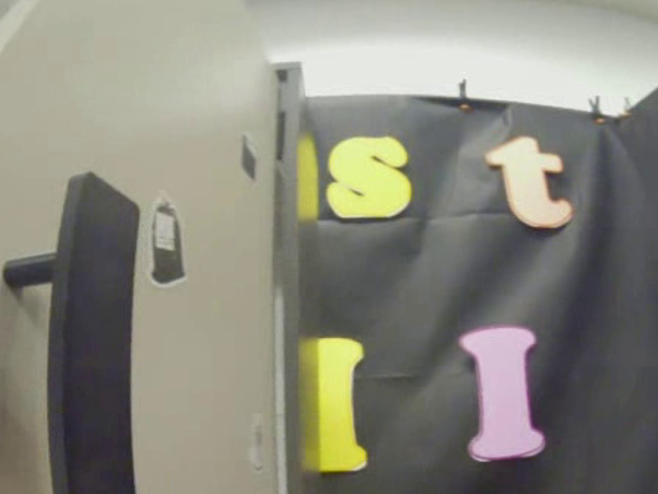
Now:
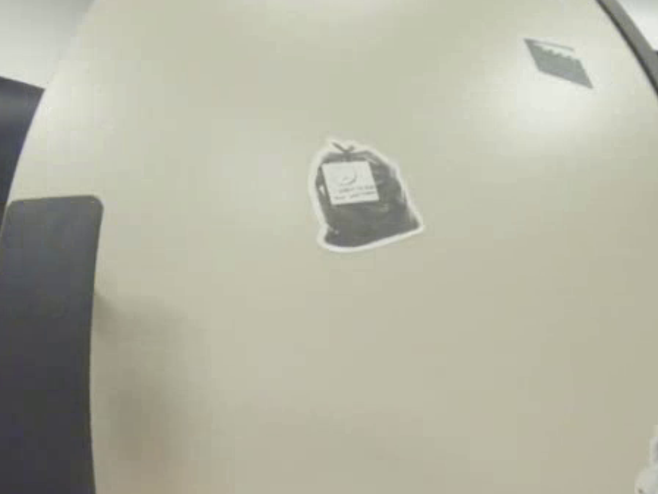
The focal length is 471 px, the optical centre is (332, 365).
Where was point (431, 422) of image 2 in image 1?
hidden
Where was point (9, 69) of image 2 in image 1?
out of view
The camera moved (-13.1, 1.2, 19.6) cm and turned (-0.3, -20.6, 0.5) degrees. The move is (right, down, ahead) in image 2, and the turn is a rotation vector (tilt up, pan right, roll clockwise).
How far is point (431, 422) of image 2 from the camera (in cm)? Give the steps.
Match in image 1: hidden, so can't triangulate
Estimated depth ≈ 18.5 cm
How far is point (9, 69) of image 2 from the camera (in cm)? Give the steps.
Match in image 1: out of view, so can't triangulate
Estimated depth ≈ 79.5 cm
